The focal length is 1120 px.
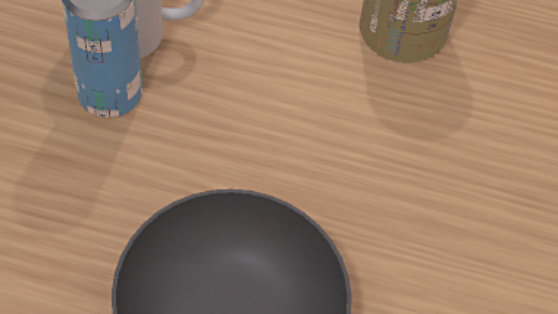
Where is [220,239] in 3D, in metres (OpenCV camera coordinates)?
(-0.043, 0.061, 0.819)

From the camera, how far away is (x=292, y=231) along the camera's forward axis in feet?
2.649

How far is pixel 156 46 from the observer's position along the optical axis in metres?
0.922

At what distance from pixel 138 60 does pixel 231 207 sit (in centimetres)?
13.8

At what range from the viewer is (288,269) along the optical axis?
0.813 m

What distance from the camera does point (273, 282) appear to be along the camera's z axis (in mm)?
814

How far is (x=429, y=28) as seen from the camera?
88.8 cm

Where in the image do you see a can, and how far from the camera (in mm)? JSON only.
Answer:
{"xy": [103, 38], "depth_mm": 793}

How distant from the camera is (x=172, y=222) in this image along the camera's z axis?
0.801 meters

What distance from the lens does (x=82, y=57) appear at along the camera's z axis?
817 millimetres

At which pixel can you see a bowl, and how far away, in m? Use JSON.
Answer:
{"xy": [231, 300], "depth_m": 0.806}

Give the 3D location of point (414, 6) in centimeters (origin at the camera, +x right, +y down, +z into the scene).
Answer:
(10.4, -11.5, 86.2)

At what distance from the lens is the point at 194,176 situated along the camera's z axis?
33.94 inches
